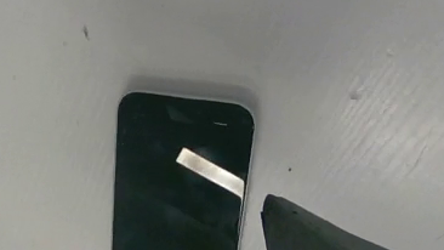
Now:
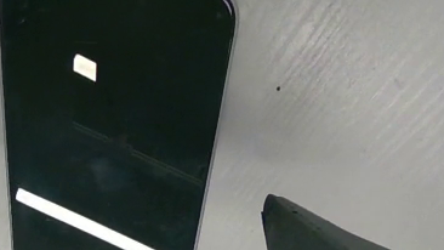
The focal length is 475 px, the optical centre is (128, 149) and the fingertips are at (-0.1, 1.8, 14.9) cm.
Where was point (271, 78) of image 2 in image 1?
[285, 163]
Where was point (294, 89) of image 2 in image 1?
[300, 170]
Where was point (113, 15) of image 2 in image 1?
[182, 120]
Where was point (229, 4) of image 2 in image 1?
[250, 115]
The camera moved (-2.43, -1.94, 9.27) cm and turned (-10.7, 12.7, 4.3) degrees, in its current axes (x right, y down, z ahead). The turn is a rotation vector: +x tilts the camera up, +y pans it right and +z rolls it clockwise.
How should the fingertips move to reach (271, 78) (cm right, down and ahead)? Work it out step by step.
Match in image 1: (285, 163)
Lens distortion: small
Corrected for the turn = (285, 163) rotated by (10.7, -12.7, -4.3) degrees = (173, 67)
Parallax in x = 173 - 271 = -98 px
Pixels from centre = 173 - 128 = 45 px
Depth = (focal length * move right - pixels from centre * move ahead) / parallax = (475 * (-2.43) - 45 * 9.27) / (-98) = (-1154.25 - 417.15) / (-98) = -1571.4 / (-98) = 16.0 cm
Right of the camera = (x - centre x) * depth / focal length = (271 - 128) * 16.0 / 475 = 4.8 cm
Down from the camera = (y - centre y) * depth / focal length = (78 - 149) * 16.0 / 475 = -2.4 cm
From the fingertips = (right, down, depth) - fingertips = (4.8, -2.4, 16.0) - (-0.1, 1.8, 14.9) = (4.9, -4.2, 1.1) cm
Between the fingers? no
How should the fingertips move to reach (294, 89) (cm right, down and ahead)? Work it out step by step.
Match in image 1: (300, 170)
Lens distortion: small
Corrected for the turn = (300, 170) rotated by (10.7, -12.7, -4.3) degrees = (187, 73)
Parallax in x = 187 - 294 = -107 px
Pixels from centre = 187 - 128 = 59 px
Depth = (focal length * move right - pixels from centre * move ahead) / parallax = (475 * (-2.43) - 59 * 9.27) / (-107) = (-1154.25 - 546.93) / (-107) = -1701.18 / (-107) = 15.9 cm
Right of the camera = (x - centre x) * depth / focal length = (294 - 128) * 15.9 / 475 = 5.6 cm
Down from the camera = (y - centre y) * depth / focal length = (89 - 149) * 15.9 / 475 = -2.0 cm
From the fingertips = (right, down, depth) - fingertips = (5.6, -2.0, 15.9) - (-0.1, 1.8, 14.9) = (5.7, -3.8, 1.0) cm
Between the fingers? no
